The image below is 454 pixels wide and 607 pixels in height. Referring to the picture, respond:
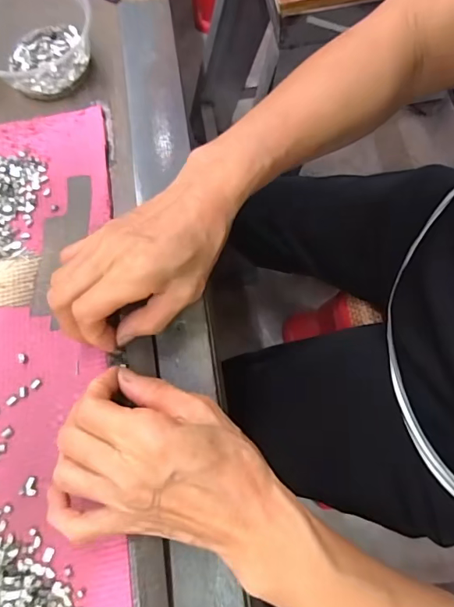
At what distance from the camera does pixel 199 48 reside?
1302 millimetres

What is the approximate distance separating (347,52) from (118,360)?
26.7 centimetres

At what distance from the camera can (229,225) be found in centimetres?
29.1

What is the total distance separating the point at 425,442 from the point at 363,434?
152 millimetres

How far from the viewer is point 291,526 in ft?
0.83

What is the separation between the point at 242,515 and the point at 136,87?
0.34 meters

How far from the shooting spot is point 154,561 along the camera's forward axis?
0.945 feet

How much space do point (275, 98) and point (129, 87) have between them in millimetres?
151

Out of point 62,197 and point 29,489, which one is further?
point 62,197

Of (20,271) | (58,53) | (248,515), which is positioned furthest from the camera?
(58,53)

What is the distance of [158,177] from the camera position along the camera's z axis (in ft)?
1.20

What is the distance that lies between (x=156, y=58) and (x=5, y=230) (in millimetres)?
202

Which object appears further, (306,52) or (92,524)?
(306,52)

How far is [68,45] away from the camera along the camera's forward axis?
15.60 inches

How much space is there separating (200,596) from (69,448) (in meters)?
0.13

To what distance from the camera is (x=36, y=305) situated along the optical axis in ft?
1.12

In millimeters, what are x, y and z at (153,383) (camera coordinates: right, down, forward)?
(-46, 48, 290)

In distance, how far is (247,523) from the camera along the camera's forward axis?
0.830ft

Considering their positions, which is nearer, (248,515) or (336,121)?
(248,515)

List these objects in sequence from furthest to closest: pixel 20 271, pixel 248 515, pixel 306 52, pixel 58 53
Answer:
1. pixel 306 52
2. pixel 58 53
3. pixel 20 271
4. pixel 248 515

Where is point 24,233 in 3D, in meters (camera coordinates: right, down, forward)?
(-0.158, -0.057, 0.353)

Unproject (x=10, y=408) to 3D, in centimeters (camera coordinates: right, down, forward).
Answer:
(-14.9, 7.0, 32.3)

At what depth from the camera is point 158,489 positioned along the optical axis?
247 mm
